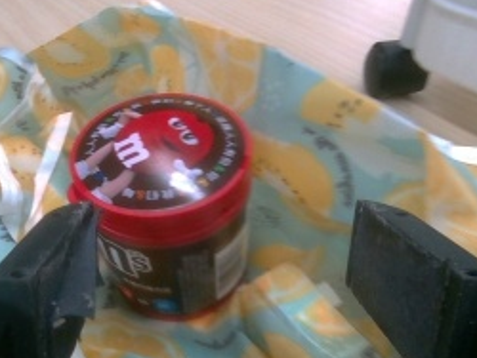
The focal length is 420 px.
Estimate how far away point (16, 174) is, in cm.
19.0
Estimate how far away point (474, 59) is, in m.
0.198
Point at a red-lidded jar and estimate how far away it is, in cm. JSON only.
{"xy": [161, 160], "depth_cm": 13.6}
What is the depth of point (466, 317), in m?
0.067
